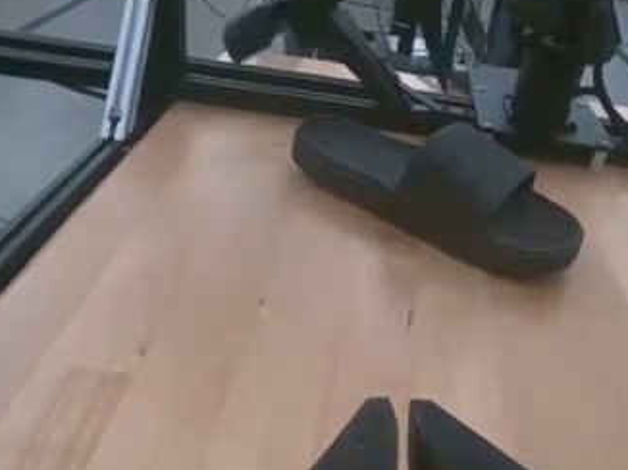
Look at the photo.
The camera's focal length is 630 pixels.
The forward distance from the fingertips along the approach axis to the black slide at 449,187 is 33 centimeters.
The lateral shift required before the jaws line up with the black slide at 449,187 is 5 centimeters right.
